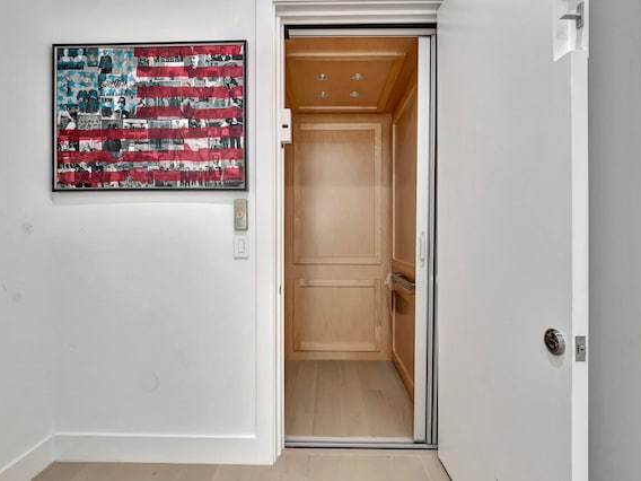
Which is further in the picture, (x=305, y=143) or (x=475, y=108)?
(x=305, y=143)

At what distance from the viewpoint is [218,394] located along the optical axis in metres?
1.97

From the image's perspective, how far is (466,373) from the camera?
1564mm

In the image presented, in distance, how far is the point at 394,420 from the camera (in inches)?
93.6

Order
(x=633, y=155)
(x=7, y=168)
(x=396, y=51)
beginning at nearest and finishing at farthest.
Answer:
1. (x=633, y=155)
2. (x=7, y=168)
3. (x=396, y=51)

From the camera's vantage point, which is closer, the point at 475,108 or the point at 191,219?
the point at 475,108

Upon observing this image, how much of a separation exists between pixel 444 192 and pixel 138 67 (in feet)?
5.25

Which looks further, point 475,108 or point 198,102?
point 198,102

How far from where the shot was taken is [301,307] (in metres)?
3.74

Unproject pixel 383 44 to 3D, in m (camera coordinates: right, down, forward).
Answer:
(0.38, -1.20, 2.43)

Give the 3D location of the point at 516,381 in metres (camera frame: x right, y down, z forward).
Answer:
(0.57, 0.41, 1.15)

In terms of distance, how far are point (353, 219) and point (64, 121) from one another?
2.35 meters

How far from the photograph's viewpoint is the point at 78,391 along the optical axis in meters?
2.00

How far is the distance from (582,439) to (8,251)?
2171 millimetres

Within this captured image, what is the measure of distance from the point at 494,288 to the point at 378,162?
2.54m

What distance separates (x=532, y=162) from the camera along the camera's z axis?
3.47ft

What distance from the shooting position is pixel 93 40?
1988 millimetres

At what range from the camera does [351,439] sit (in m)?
2.13

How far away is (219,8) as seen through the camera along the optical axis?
1.94 m

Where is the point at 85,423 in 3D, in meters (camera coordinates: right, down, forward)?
(-1.16, 0.90, 2.00)

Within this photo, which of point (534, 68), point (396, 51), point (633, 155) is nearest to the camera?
point (633, 155)

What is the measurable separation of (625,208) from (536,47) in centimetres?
48

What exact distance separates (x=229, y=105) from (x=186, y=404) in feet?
4.82
